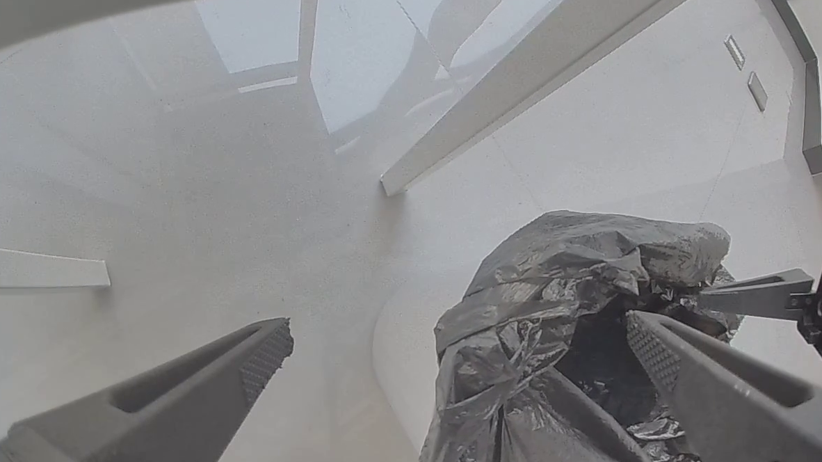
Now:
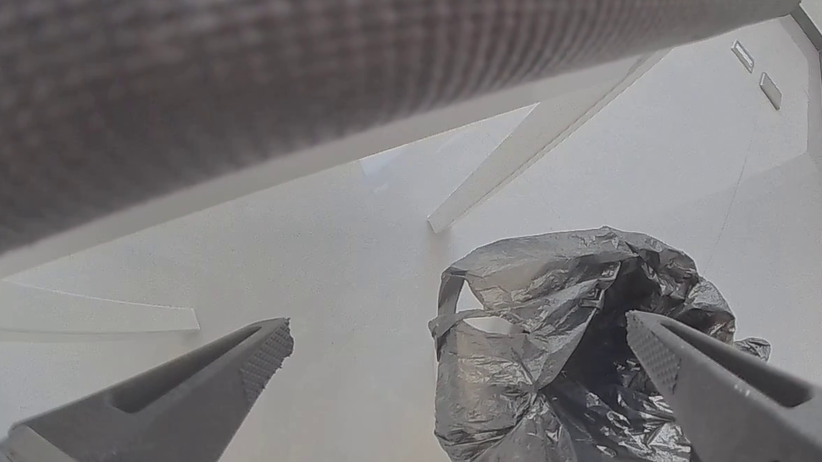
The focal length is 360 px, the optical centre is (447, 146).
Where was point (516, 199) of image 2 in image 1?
[485, 166]
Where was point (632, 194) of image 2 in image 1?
[610, 175]
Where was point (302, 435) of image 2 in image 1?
hidden
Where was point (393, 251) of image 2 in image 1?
[340, 212]
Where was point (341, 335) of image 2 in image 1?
[272, 304]
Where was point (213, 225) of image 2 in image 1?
[138, 167]
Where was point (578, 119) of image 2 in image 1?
[585, 58]
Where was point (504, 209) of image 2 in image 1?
[471, 176]
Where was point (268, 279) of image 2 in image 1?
[194, 233]
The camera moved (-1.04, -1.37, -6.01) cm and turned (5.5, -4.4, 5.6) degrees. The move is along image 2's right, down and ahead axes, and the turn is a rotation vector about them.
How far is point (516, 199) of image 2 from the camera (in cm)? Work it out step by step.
In image 1: (485, 166)
Lens distortion: small
Corrected for the turn = (485, 166) rotated by (-5.5, 4.4, -5.6) degrees = (517, 196)
Parallax in y = 196 − 199 = -3 px, too small to triangulate
Estimated depth ≈ 52.5 cm
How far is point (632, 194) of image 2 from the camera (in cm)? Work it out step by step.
In image 1: (610, 175)
Lens distortion: too large to triangulate
Estimated depth ≈ 60.3 cm
